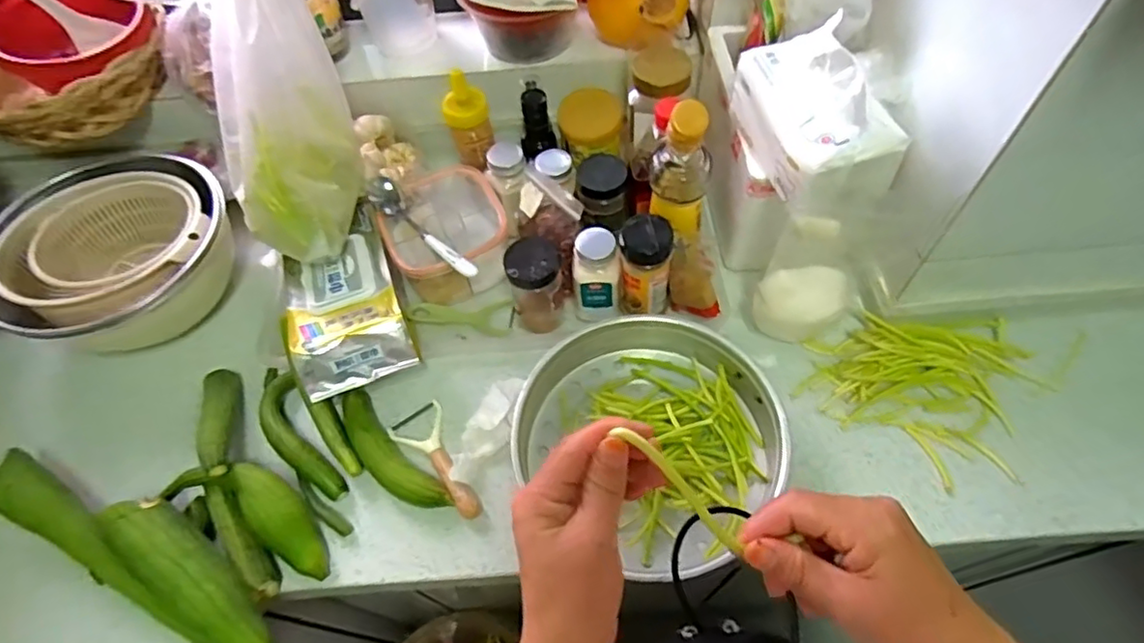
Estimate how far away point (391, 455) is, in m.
0.620
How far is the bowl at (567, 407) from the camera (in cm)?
62.2
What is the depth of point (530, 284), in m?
0.659
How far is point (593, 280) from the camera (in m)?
0.663
